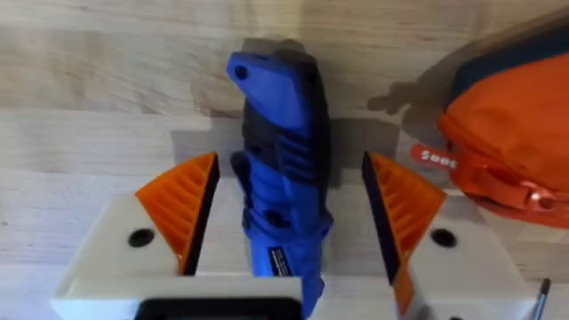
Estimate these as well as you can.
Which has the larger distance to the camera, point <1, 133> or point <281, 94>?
point <1, 133>
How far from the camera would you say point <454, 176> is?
14.8 cm
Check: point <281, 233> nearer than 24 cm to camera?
yep
